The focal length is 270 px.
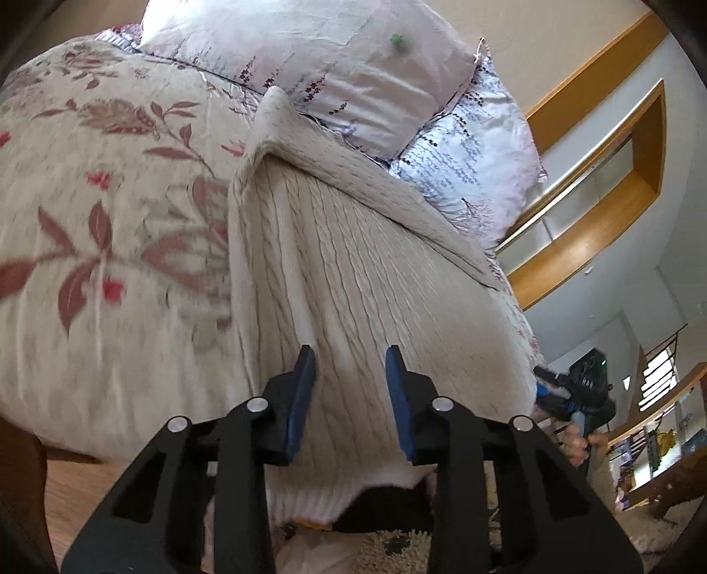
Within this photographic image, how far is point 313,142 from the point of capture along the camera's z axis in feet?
0.885

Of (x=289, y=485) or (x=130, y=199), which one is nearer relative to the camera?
(x=289, y=485)

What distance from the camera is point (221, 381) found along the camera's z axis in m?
0.097

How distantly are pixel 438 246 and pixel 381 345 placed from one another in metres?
0.245

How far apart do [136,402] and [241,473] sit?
0.056 m

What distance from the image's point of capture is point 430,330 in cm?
21.6

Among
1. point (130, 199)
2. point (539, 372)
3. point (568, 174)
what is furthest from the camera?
point (568, 174)

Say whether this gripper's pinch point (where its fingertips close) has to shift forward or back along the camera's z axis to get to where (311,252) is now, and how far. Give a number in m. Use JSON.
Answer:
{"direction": "forward", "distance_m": 0.044}

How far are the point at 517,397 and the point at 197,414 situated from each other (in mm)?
343

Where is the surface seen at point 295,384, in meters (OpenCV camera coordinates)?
(-0.019, 0.034, 0.088)

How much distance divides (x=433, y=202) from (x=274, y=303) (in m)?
0.482

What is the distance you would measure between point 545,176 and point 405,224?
0.711 meters

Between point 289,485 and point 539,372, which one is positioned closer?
point 289,485

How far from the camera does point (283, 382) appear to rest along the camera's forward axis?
89 millimetres

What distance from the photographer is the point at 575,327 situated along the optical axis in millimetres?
2590

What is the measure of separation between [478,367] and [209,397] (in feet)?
0.786

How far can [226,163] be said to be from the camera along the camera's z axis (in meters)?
0.178

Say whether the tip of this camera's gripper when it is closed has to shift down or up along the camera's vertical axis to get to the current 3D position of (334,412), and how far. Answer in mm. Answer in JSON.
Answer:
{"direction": "down", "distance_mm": 25}

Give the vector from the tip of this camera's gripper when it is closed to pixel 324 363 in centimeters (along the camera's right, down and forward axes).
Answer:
(-1.4, 0.3, 0.1)

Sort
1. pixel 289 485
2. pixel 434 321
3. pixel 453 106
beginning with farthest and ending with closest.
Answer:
pixel 453 106 → pixel 434 321 → pixel 289 485

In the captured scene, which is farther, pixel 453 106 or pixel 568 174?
pixel 568 174

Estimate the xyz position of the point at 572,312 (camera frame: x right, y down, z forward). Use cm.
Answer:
(247.7, 28.4, 228.3)

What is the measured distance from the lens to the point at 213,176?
0.161 metres

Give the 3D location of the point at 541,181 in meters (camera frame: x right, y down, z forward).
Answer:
(0.626, -0.350, 0.681)

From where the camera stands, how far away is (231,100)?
24.3 centimetres

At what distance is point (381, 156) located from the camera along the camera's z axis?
1.505ft

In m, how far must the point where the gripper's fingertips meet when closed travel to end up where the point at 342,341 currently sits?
0.017
